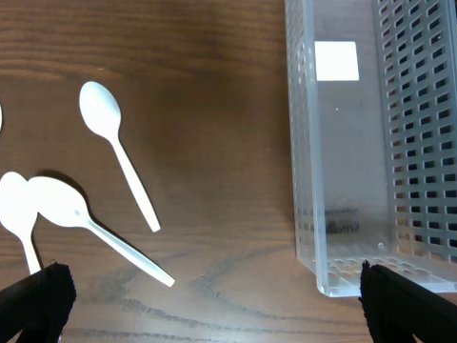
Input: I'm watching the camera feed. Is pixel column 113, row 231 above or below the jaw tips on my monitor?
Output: Above.
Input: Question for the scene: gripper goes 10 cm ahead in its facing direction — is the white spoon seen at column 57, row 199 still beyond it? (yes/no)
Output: Yes.
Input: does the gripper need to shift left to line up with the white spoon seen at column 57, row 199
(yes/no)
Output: Yes.
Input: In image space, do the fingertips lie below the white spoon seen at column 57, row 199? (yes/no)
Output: Yes.
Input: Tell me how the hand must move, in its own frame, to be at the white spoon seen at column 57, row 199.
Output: 15.2 cm left, 8.5 cm down, 18.7 cm forward.
